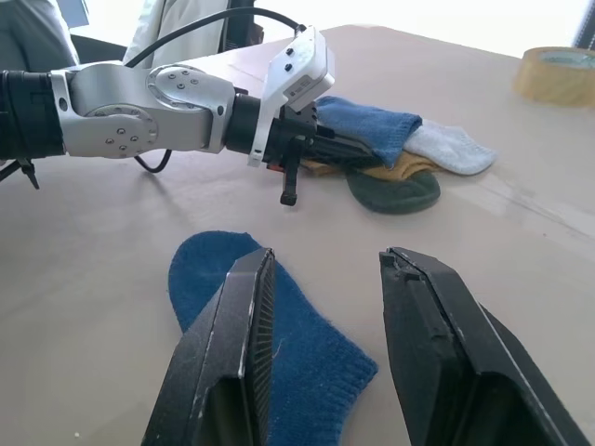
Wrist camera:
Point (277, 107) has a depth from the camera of 0.27 m.
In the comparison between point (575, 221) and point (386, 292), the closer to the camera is point (386, 292).
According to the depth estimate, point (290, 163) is 0.30 m from the camera.
